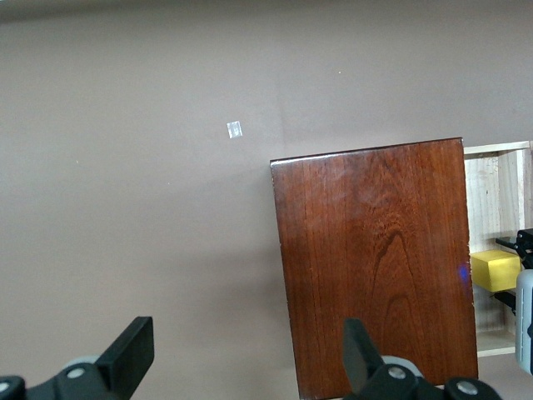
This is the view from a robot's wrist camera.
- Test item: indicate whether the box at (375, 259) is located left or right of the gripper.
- Right.
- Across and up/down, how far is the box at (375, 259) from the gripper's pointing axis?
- 15.3 cm to the right; 3.7 cm down.
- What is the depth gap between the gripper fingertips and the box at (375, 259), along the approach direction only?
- 26.9 cm.
